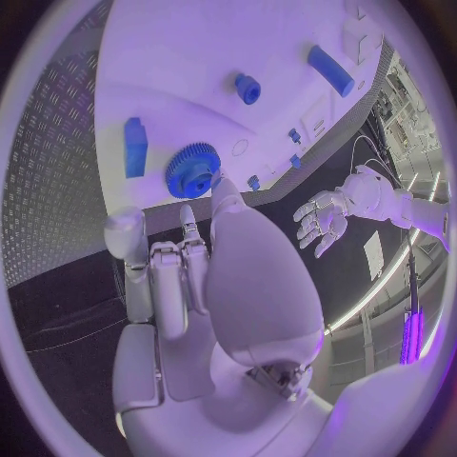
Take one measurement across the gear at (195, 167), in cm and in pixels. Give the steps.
True span ≈ 5.7 cm
Opposite edges: (170, 193), (214, 149)
Span in pixels = √((214 - 170)² + (193 - 149)²) = 62 px
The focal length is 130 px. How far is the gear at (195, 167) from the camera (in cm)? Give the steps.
Depth = focal length · true span / span in pixels = 130 · 5.7 / 62 = 12.0 cm
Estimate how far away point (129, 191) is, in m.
0.106
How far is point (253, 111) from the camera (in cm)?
9.4
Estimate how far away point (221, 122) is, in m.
0.103
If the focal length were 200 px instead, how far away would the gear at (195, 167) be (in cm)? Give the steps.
Depth = focal length · true span / span in pixels = 200 · 5.7 / 62 = 18.4 cm
